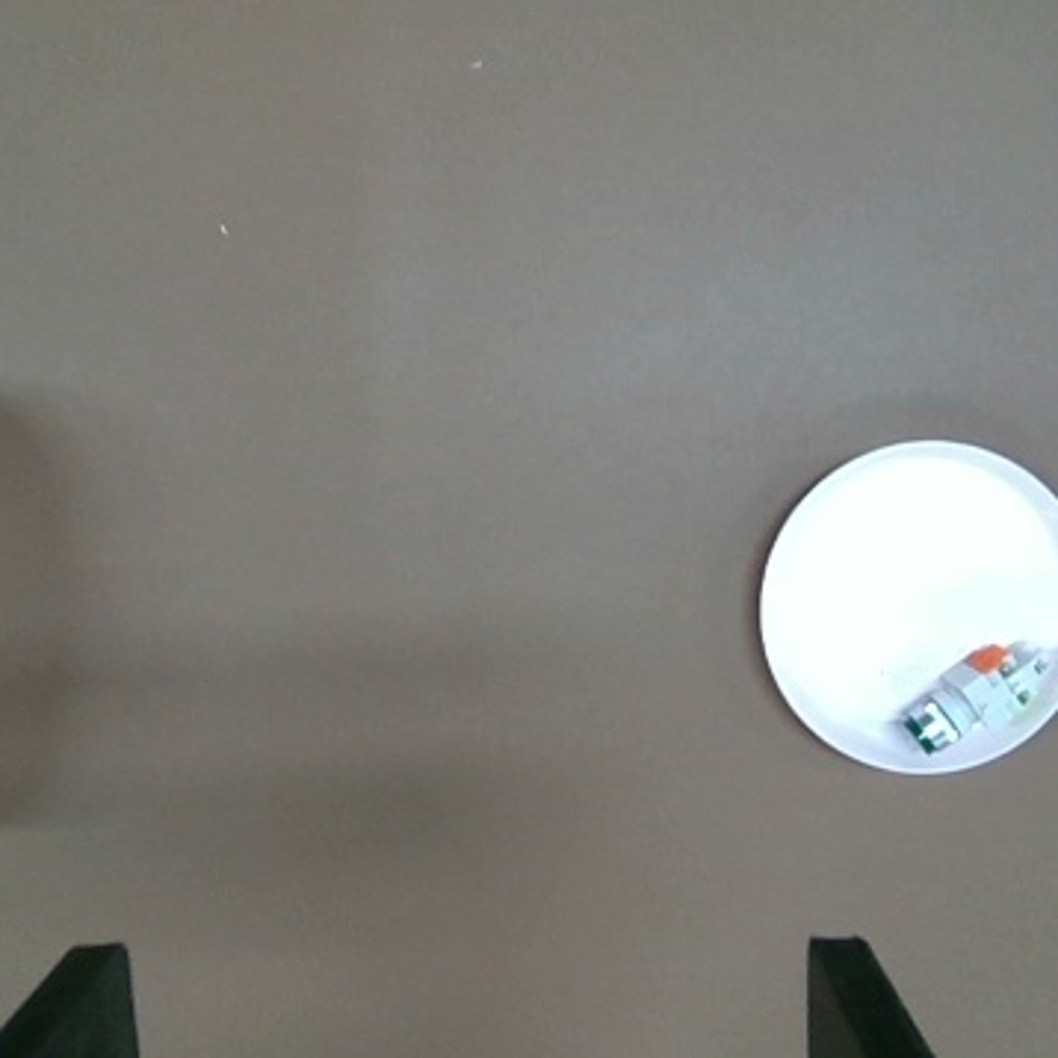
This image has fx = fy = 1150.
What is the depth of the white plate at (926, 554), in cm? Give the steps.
Actual span ≈ 18.4 cm
Opposite edges: (809, 726), (1045, 490)
Apparent span = sqrt((1045 - 809)^2 + (726 - 490)^2) = 334 px
Distance = focal length * actual span / apparent span = 1150 * 18.4 / 334 = 63.4 cm
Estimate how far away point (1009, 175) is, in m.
0.630
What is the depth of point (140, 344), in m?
0.646
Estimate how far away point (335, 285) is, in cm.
64.1
